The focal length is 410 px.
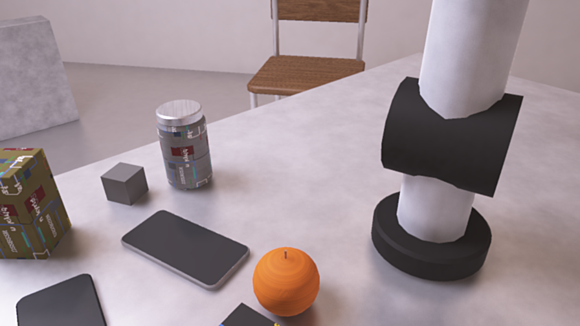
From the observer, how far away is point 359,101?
0.900 m

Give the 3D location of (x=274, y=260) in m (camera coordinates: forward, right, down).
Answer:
(0.407, -0.015, 0.097)

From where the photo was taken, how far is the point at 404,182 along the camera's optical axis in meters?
0.473

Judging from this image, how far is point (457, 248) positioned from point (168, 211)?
379 mm

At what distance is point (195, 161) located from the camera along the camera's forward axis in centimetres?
59.5

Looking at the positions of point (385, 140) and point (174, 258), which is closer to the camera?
point (385, 140)

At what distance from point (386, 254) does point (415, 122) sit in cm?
16.7

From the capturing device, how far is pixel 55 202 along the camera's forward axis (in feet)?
1.693

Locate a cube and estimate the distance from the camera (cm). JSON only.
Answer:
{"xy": [125, 183], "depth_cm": 56.9}

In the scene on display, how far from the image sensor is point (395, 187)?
620mm

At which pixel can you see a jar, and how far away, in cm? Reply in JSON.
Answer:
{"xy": [184, 143], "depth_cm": 57.4}

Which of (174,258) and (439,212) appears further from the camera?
(174,258)

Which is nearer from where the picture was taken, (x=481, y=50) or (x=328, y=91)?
(x=481, y=50)

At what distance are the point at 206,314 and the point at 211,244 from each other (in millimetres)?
96

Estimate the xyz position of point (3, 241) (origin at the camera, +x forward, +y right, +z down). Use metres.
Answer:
(0.485, -0.339, 0.093)

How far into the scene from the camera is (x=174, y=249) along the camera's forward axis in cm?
50.1

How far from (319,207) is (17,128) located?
2241mm

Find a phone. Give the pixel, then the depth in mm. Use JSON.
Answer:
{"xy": [186, 249], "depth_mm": 501}

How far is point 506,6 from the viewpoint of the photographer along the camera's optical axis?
1.115 ft

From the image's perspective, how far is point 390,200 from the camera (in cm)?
53.6
